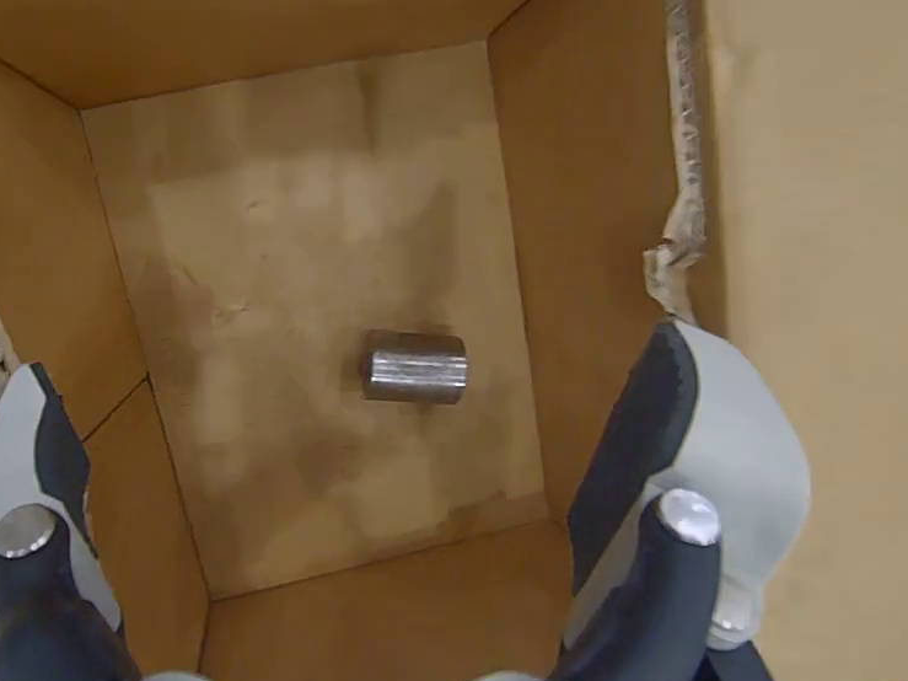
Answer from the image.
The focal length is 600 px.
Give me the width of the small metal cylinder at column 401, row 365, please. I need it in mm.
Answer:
37 millimetres
